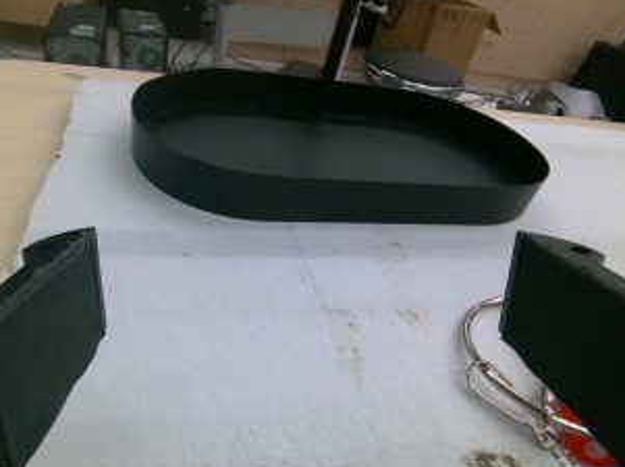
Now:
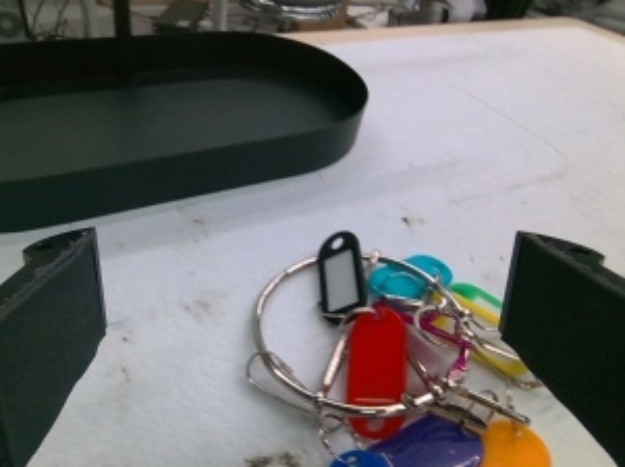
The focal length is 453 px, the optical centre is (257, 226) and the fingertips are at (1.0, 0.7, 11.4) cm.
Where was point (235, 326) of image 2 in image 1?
[443, 338]
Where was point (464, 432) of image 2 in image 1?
out of view
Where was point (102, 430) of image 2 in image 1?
[344, 393]
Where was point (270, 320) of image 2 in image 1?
[476, 340]
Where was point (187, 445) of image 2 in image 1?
[419, 424]
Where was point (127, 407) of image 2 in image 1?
[362, 380]
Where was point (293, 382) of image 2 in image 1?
[518, 394]
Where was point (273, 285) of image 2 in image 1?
[474, 311]
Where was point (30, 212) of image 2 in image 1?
[257, 205]
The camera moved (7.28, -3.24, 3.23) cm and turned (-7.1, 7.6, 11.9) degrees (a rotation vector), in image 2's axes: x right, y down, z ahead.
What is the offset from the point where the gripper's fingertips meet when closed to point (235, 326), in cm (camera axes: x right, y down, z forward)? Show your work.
In image 1: (443, 338)
Lens distortion: small
With the camera's turn undone = (443, 338) rotated by (7.1, -7.6, -11.9) degrees = (386, 245)
Shift in x = 386 − 235 = 151 px
Pixels from centre = 386 − 257 = 129 px
Depth = (focal length × move right − pixels from centre × move ahead) ÷ shift = (453 × 7.28 − 129 × 3.23) ÷ 151 = (3297.84 − 416.67) ÷ 151 = 2881.17 ÷ 151 = 19.1 cm
Right of the camera = (x − centre x) × depth ÷ focal length = (235 − 257) × 19.1 ÷ 453 = -0.9 cm
Down from the camera = (y − centre y) × depth ÷ focal length = (326 − 226) × 19.1 ÷ 453 = 4.2 cm
Offset = (right, down, depth) − fingertips = (-0.9, 4.2, 19.1) − (1.0, 0.7, 11.4) = (-1.9, 3.5, 7.7) cm
Between the fingers? no
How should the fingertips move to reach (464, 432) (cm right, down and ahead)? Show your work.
In image 1: out of view, so can't triangulate
Depth by eye ≈ 15.5 cm
Right of the camera = (x − centre x) × depth ÷ focal length = (464 − 257) × 15.5 ÷ 453 = 7.1 cm
Down from the camera = (y − centre y) × depth ÷ focal length = (432 − 226) × 15.5 ÷ 453 = 7.0 cm
Offset = (right, down, depth) − fingertips = (7.1, 7.0, 15.5) − (1.0, 0.7, 11.4) = (6.1, 6.3, 4.1) cm
Between the fingers? no
